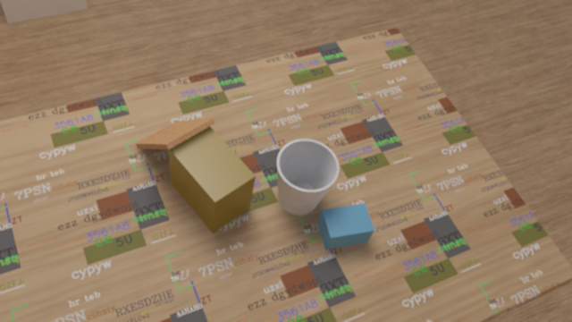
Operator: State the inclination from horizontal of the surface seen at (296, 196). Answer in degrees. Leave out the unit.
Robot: 82
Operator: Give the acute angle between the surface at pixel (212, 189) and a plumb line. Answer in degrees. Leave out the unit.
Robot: 89
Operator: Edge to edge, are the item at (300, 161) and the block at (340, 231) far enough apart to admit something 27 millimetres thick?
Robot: No.
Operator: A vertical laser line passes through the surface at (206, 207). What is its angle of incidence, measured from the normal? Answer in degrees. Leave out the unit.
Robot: 90
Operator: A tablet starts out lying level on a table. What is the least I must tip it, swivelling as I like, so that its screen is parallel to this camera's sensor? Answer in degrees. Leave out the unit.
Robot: 34
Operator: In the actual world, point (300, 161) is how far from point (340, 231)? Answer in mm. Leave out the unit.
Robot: 113
